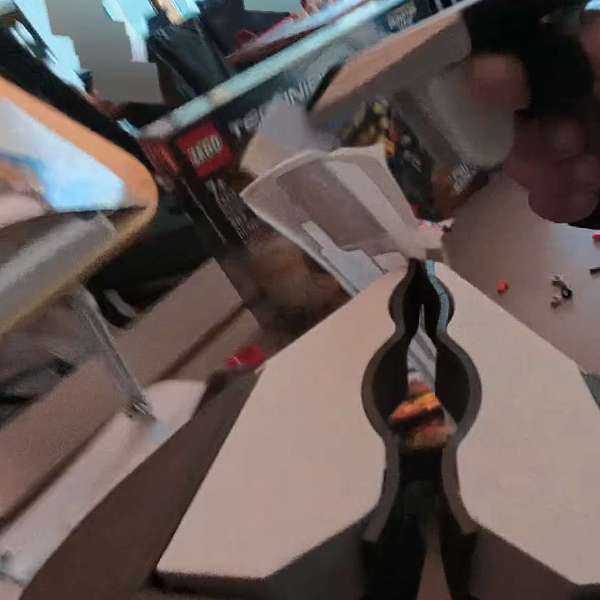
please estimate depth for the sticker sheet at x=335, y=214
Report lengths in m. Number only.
0.149

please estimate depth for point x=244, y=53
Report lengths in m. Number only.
2.737

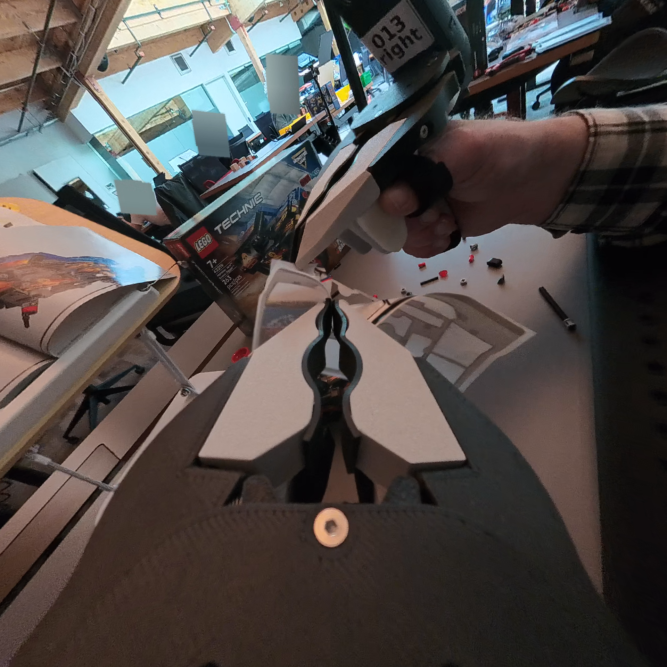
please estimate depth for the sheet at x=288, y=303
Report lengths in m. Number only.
0.165

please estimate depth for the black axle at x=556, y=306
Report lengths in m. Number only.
0.262

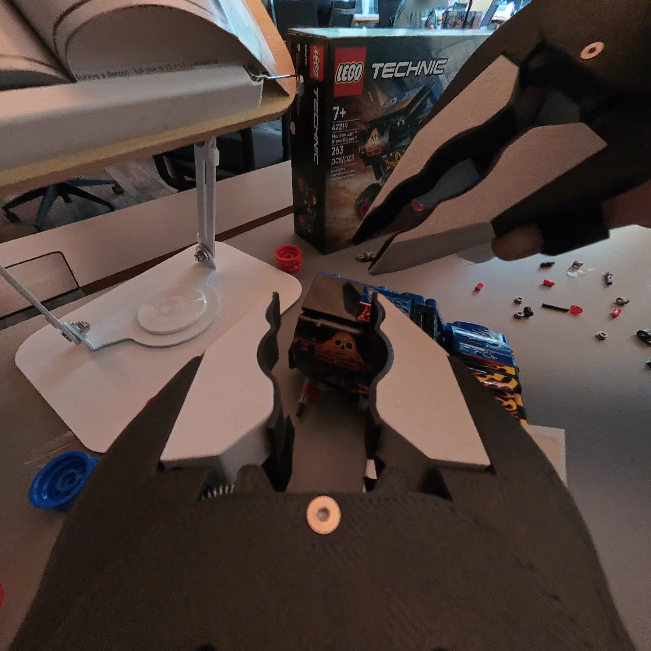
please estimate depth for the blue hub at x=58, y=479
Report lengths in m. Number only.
0.167

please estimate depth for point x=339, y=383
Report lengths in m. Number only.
0.196

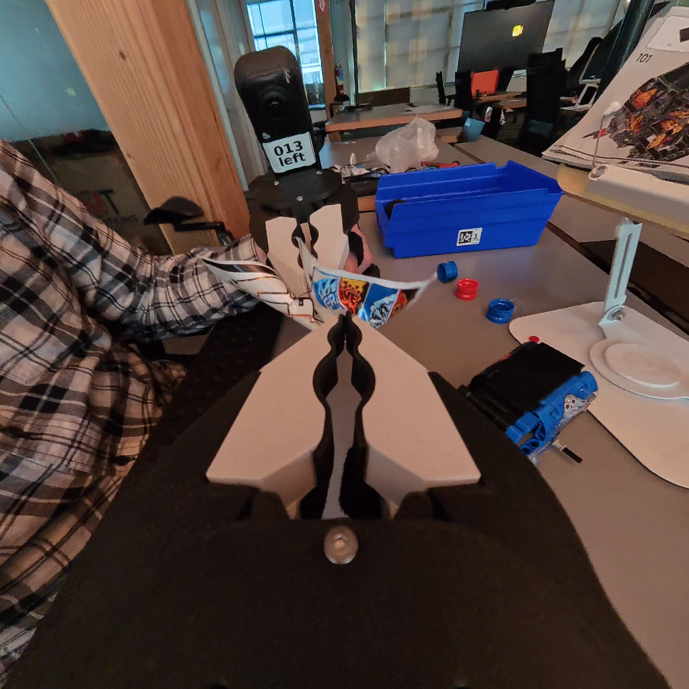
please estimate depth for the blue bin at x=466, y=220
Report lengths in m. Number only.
0.497

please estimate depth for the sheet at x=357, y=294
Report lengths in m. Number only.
0.153

